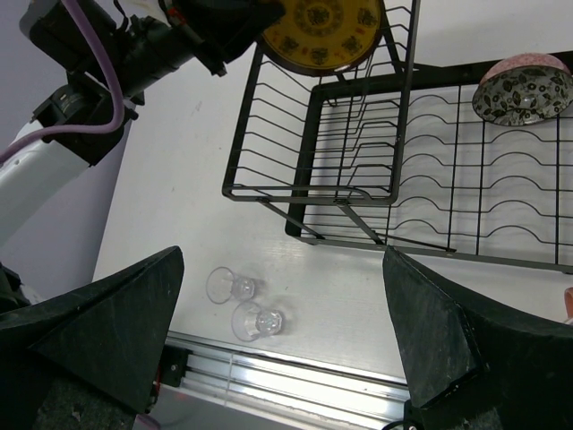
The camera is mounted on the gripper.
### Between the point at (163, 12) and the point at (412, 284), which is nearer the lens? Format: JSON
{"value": "point at (412, 284)"}

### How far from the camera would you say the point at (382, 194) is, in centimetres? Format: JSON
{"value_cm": 57}

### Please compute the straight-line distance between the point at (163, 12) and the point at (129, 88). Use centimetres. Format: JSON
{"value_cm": 10}

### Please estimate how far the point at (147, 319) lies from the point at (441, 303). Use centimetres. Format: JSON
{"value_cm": 9}

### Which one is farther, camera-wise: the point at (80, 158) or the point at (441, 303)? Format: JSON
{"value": "point at (80, 158)"}

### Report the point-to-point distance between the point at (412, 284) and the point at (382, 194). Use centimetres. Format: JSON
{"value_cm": 47}

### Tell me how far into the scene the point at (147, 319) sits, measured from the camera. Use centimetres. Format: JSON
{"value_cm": 12}

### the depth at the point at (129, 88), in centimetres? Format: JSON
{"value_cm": 38}

